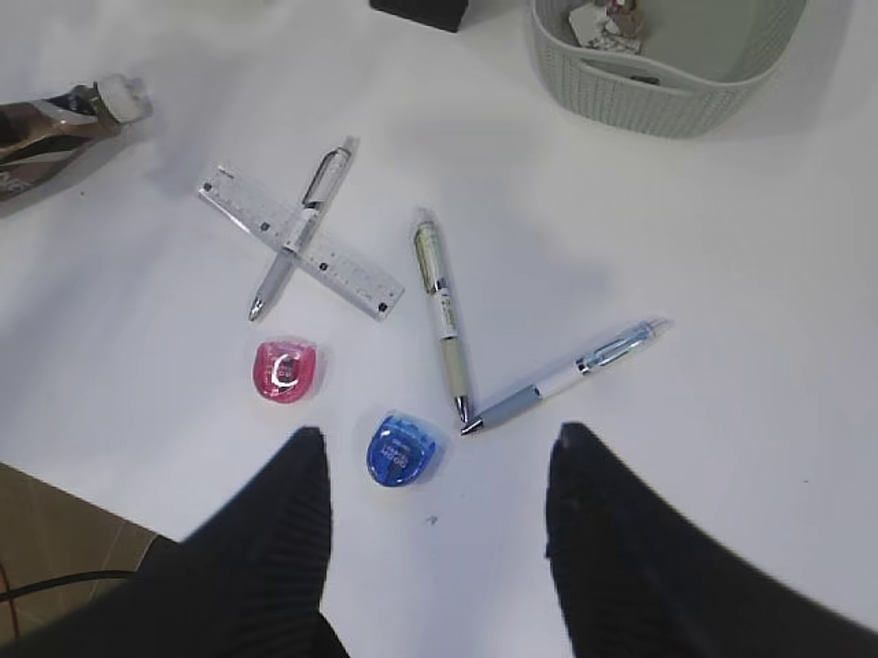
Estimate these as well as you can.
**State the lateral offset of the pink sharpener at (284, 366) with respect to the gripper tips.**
left by 9.3 cm

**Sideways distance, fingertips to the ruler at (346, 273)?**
left by 5.5 cm

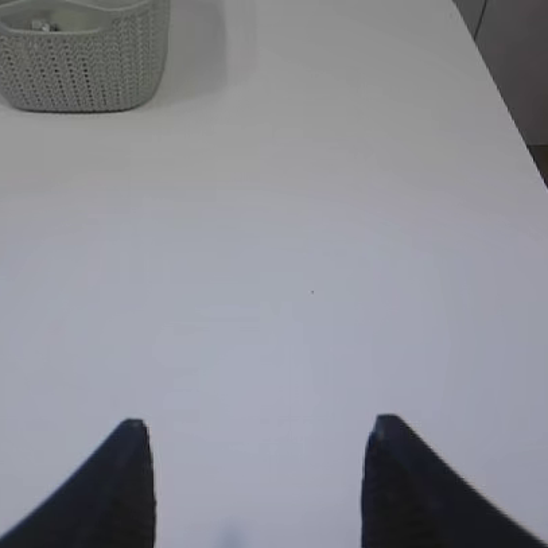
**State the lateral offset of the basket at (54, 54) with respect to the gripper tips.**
left by 13.7 cm

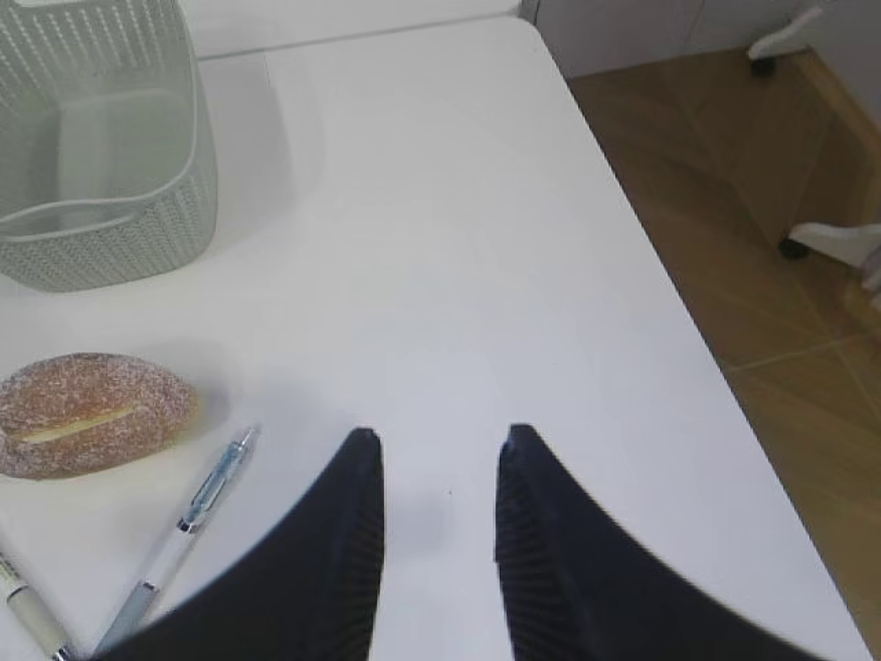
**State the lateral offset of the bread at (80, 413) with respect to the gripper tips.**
left by 17.7 cm

